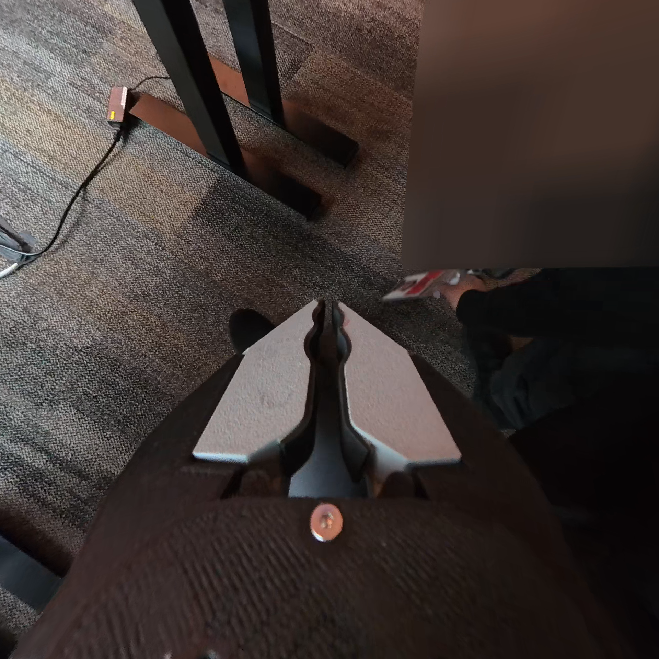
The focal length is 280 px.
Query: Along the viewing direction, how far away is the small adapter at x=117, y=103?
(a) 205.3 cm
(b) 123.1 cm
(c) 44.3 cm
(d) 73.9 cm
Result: (d)
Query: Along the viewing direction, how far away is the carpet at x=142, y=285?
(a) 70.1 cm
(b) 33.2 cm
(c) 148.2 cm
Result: (a)
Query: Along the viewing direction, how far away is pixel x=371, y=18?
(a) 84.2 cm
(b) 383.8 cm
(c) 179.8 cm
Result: (a)
